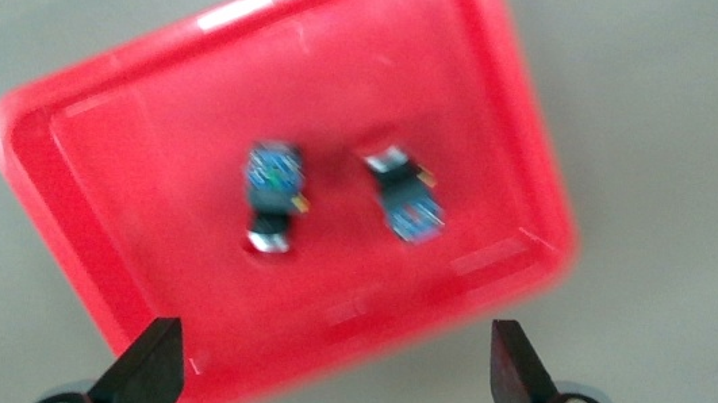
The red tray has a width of 34.2 cm.
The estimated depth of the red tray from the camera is 36.7 cm.
